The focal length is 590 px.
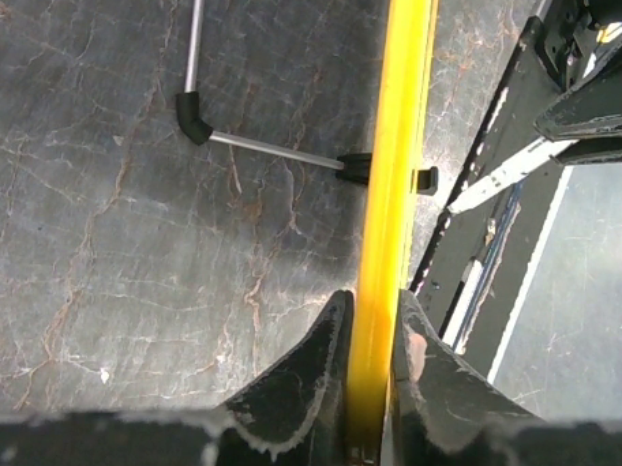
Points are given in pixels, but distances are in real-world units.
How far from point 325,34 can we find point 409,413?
0.30m

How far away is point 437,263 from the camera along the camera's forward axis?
41.5cm

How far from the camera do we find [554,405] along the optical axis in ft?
1.76

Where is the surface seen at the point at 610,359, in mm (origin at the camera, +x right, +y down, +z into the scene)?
(327, 138, 609)

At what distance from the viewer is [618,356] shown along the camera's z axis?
623mm

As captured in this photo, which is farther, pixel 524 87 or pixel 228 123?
pixel 524 87

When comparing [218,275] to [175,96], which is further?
[218,275]

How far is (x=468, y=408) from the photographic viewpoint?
78 mm

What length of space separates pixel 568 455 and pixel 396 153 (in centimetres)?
6.4

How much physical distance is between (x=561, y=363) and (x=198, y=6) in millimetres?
449

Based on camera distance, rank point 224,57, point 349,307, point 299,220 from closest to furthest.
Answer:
1. point 349,307
2. point 224,57
3. point 299,220

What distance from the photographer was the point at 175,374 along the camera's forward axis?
0.30m

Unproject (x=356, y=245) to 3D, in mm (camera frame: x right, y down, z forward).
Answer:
(29, 8, 366)

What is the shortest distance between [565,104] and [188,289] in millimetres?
194

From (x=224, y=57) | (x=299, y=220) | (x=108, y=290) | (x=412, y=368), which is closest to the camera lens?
(x=412, y=368)

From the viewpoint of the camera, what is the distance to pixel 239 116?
0.31 m

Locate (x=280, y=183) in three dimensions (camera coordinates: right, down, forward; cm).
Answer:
(-1.6, -2.7, 32.7)

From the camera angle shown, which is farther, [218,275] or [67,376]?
[218,275]

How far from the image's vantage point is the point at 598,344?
58.8cm

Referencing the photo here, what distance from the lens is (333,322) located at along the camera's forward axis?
119 mm

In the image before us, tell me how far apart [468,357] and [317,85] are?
0.24m

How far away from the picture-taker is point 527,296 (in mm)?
493

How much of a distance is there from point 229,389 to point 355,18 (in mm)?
226
